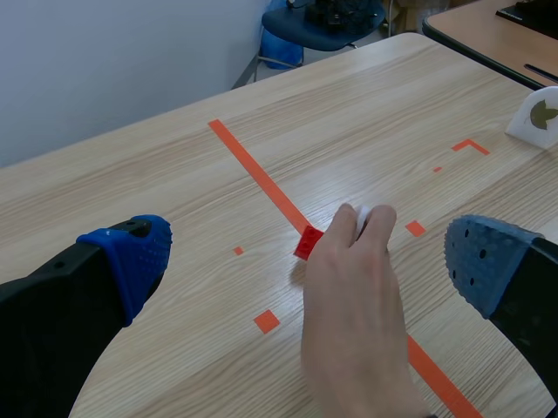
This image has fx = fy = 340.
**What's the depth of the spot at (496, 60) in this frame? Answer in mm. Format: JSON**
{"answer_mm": 681}

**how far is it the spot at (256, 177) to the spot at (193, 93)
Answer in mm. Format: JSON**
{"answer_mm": 1077}

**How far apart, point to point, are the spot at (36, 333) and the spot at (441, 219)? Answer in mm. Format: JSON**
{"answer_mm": 443}

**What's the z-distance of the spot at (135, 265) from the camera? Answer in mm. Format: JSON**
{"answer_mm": 95}

